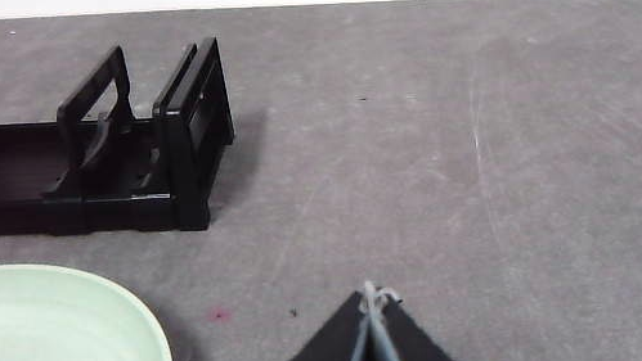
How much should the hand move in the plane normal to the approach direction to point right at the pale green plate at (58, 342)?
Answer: left by 14.9 cm, then down by 9.3 cm
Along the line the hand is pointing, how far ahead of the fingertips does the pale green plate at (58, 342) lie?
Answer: approximately 11.5 cm
